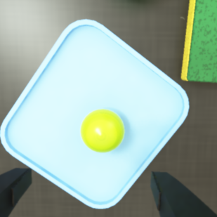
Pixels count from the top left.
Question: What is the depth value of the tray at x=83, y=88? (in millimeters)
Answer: 259

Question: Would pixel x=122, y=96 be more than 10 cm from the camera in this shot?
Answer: yes

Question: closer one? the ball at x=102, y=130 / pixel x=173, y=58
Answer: ball at x=102, y=130

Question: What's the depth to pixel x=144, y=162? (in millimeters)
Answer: 261

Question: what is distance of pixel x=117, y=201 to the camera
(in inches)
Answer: 10.5

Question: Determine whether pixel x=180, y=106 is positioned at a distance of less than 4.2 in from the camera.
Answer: no

